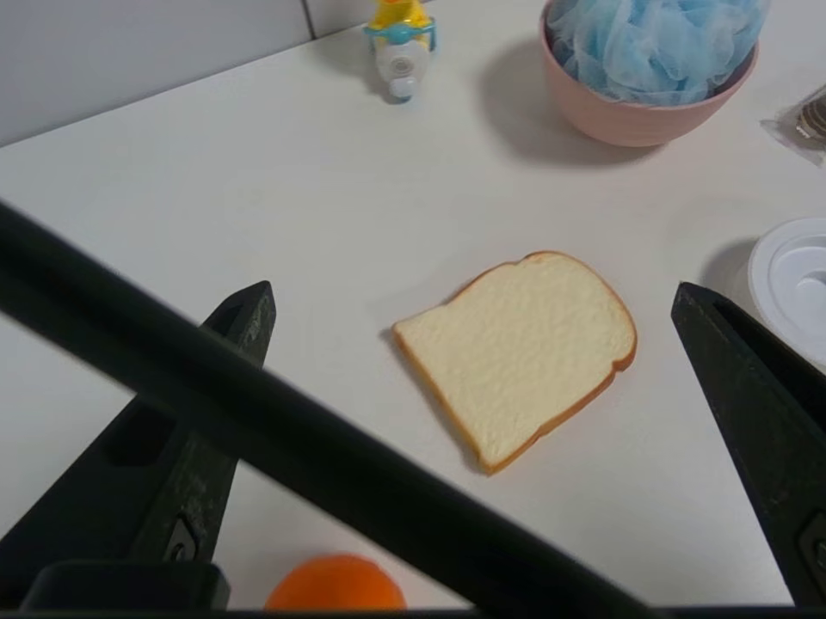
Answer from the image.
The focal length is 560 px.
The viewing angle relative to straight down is 26 degrees.
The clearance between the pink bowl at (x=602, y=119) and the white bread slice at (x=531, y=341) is 9.2 cm.
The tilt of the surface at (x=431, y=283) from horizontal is 0 degrees.
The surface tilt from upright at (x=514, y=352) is 90 degrees.
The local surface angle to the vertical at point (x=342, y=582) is 58 degrees.
